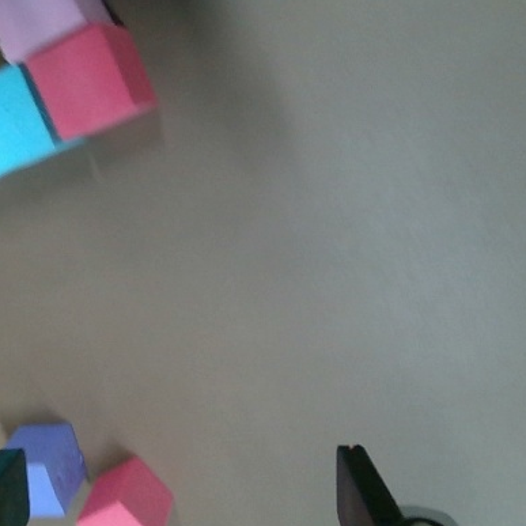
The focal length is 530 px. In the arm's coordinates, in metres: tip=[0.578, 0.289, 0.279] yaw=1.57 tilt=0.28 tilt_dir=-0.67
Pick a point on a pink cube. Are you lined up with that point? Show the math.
Pink cube: pixel (125, 507)
Spot straight below the gripper: (261, 224)
Offset right in the image ~ -0.112 m
Offset up in the image ~ -0.254 m
Image right, in the arm's axes = (cos(yaw), sin(yaw)) = (cos(1.57), sin(1.57)) = (0.001, 1.000)
Image up, in the arm's axes = (-sin(yaw), cos(yaw)) = (-1.000, 0.001)
Move = offset right * image right + offset up * image up = -0.112 * (0.001, 1.000) + (-0.254) * (-1.000, 0.001) = (0.254, -0.112) m
Target = tip + move = (0.578, 0.289) + (0.254, -0.112) = (0.832, 0.177) m
Distance to move = sqrt(0.254**2 + (-0.112)**2) = 0.278 m
Lined up (within 0.02 m)? 0.278 >= 0.02, so no
